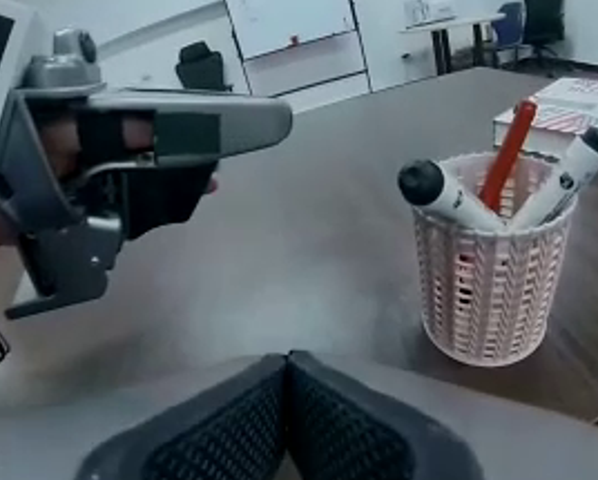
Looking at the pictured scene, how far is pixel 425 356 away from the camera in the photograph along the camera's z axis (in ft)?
0.69

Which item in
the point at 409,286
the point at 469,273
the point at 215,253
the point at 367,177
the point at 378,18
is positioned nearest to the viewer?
the point at 469,273

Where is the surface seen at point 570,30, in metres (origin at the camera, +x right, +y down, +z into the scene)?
(3.095, -2.230, 2.722)

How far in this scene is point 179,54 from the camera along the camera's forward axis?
3054mm

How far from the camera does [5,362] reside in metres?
0.29

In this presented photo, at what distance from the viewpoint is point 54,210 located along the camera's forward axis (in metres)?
0.12

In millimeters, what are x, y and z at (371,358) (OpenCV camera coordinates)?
(48, 80, 221)

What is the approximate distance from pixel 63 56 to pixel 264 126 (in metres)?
0.10

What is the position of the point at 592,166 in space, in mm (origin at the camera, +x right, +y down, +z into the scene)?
(129, -28, 118)

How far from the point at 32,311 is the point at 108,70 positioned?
3925mm

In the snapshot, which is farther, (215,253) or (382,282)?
(215,253)

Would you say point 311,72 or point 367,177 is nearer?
point 367,177

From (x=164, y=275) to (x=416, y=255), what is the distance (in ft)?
0.86

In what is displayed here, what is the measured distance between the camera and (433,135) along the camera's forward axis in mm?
490

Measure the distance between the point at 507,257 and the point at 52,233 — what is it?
21.1 cm

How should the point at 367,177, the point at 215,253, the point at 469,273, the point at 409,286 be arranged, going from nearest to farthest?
the point at 469,273, the point at 409,286, the point at 215,253, the point at 367,177

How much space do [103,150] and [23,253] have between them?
7.0cm

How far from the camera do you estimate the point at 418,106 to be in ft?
2.06

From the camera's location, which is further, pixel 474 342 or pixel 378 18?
pixel 378 18

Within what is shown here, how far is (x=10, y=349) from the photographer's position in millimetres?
307

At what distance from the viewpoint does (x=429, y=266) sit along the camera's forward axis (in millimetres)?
177

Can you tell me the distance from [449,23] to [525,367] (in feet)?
10.76

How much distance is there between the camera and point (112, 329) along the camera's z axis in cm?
30.8
